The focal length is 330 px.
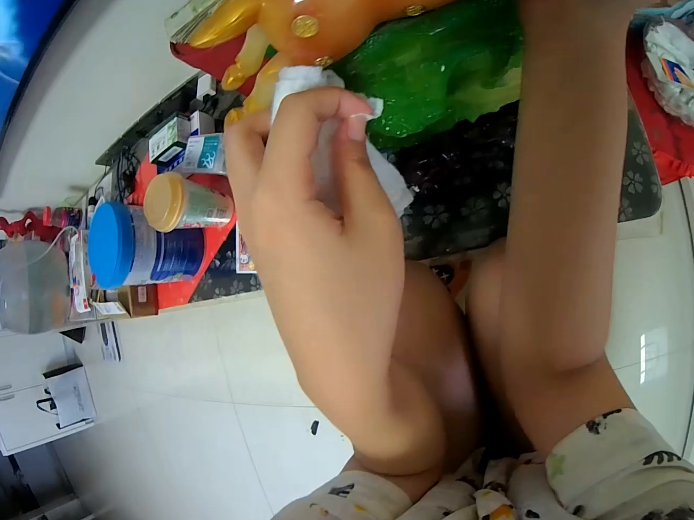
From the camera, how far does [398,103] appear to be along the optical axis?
0.153 m

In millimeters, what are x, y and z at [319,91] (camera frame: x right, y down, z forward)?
(-13, -71, 125)

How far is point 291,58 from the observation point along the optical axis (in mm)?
138

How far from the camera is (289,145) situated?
119 mm

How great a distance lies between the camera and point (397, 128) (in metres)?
0.157

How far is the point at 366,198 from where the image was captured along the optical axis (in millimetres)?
134

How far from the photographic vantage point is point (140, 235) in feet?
1.320

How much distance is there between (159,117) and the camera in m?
0.586

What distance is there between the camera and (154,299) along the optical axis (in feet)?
1.898

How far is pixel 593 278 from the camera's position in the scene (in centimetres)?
15.6

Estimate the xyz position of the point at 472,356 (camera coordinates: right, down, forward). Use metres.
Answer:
(0.138, 0.107, 0.332)

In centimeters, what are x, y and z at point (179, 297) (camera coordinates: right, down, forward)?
(-32.7, 7.0, 57.5)
